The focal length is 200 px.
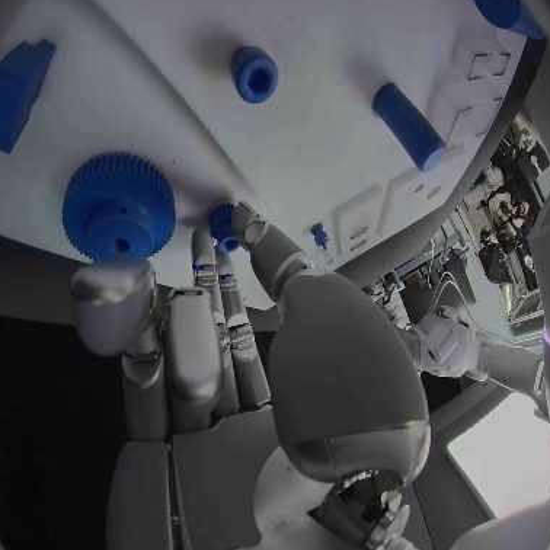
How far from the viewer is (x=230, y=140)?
85mm

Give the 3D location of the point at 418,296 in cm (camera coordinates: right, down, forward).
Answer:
(103.6, 10.3, 119.9)

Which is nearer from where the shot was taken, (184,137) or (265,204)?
(184,137)

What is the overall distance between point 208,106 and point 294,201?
9.1cm

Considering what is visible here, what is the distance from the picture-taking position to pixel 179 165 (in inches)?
3.55

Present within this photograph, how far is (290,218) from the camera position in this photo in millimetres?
166

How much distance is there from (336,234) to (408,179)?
93 millimetres

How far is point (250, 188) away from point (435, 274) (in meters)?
1.585

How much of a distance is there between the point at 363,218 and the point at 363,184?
0.045 meters

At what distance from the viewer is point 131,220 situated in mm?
73

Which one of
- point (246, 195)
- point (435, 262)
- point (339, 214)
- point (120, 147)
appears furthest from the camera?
point (435, 262)

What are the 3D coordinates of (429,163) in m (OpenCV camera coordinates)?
(0.069, -0.041, 0.068)

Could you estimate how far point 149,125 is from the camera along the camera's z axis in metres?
0.067

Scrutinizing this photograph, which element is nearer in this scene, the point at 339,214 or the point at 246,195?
the point at 246,195

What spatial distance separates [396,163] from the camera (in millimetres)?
150

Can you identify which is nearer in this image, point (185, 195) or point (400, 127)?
point (400, 127)

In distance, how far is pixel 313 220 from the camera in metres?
0.182

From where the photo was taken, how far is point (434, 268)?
1.177 metres

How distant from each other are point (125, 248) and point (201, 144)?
2.24 inches

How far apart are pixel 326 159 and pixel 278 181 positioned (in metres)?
0.034

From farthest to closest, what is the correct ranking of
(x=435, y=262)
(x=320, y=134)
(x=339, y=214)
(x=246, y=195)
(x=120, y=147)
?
(x=435, y=262)
(x=339, y=214)
(x=246, y=195)
(x=320, y=134)
(x=120, y=147)

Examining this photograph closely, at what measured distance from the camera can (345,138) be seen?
0.361 ft

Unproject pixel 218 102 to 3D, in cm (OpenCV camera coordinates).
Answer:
(-2.3, -5.7, 6.8)
